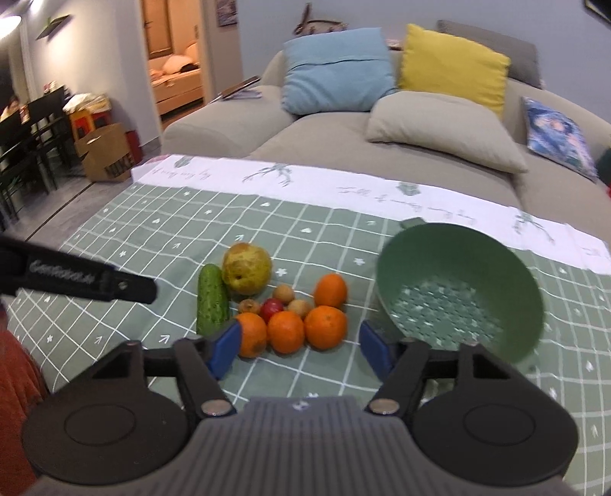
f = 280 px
* **the spot at <455, 121> camera distance:** 24.8 inches
* **the spot at <498, 338> depth from viewpoint:** 10.7 inches
* **straight-line distance the spot at <196, 87> to the spot at <498, 338>:** 159.6 inches
* **the spot at <498, 300> to the spot at <103, 104> dist:** 101.4 inches
